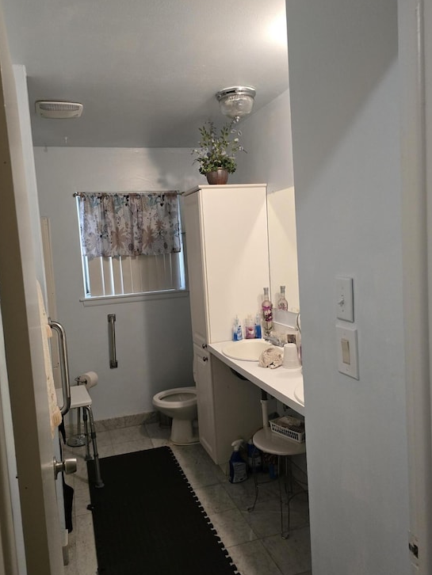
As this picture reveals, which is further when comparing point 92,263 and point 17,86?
point 92,263

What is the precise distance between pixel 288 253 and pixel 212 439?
1.36 meters

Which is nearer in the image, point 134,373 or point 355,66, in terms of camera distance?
point 355,66

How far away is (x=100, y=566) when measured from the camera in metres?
2.24

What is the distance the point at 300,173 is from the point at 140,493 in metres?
2.36

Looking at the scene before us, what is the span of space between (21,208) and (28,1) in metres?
1.24

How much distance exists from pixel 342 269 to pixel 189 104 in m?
2.05

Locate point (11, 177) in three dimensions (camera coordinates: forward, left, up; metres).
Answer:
(0.60, 0.27, 0.14)

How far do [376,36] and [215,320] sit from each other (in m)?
2.27

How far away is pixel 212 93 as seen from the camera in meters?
2.68

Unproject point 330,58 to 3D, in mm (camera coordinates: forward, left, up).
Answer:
(1182, -292, 587)

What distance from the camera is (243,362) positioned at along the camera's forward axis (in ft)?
8.70

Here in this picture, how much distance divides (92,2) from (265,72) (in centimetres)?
106

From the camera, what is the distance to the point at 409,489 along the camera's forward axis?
36.7 inches

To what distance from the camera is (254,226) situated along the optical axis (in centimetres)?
314

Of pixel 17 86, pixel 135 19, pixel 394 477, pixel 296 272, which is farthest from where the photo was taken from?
pixel 296 272

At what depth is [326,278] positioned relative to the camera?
1290 mm

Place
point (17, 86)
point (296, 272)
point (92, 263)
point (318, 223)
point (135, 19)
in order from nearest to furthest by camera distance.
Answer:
1. point (318, 223)
2. point (135, 19)
3. point (17, 86)
4. point (296, 272)
5. point (92, 263)

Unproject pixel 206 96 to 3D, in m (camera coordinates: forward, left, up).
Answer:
(2.73, 0.06, 1.13)

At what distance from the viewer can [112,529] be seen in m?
2.55

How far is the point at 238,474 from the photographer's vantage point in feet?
9.71

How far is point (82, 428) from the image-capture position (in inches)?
154
